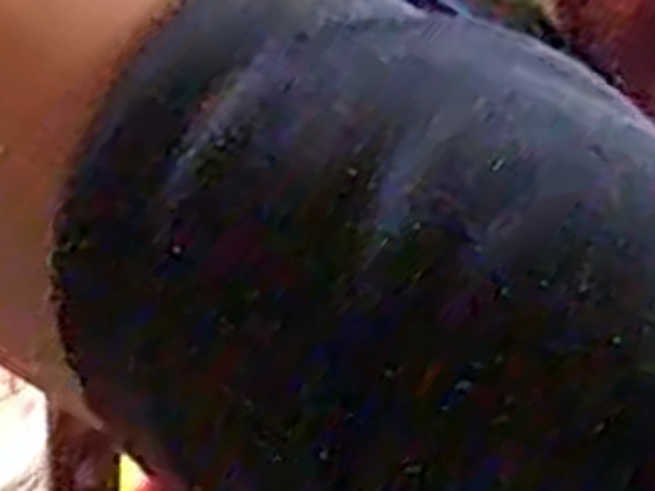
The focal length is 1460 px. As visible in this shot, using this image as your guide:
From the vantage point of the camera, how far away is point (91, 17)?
25.6 centimetres

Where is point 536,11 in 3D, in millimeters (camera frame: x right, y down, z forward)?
(204, -229, 1410)

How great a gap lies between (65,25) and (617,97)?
9.6cm

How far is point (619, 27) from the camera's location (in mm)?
1384

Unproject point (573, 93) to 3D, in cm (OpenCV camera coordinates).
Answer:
(4.2, -2.6, 24.4)

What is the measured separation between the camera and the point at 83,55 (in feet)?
0.844

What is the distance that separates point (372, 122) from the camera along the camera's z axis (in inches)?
9.76

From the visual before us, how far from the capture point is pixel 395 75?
0.239 meters

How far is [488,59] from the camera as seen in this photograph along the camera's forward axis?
0.782ft

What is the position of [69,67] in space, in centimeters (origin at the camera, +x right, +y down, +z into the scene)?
(-4.5, -3.1, 25.9)

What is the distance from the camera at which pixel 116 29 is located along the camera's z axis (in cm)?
25.5

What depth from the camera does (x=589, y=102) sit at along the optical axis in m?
0.245

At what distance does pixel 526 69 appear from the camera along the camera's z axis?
0.242m
